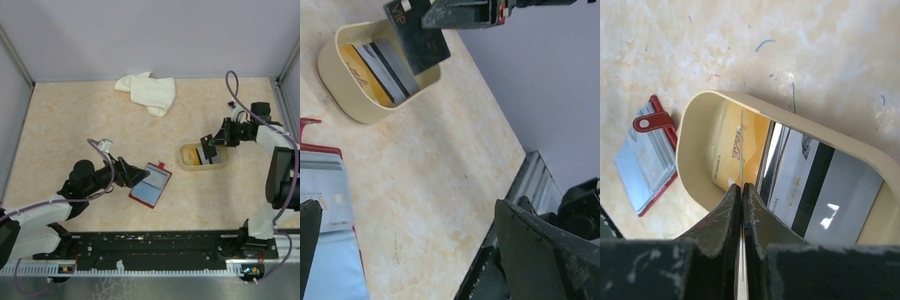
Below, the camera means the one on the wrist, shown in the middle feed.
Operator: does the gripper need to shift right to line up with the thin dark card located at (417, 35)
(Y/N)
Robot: Y
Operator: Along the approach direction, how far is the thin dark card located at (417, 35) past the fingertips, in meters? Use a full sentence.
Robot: The forward distance from the fingertips along the gripper's axis to the thin dark card located at (417, 35) is 0.260 m.
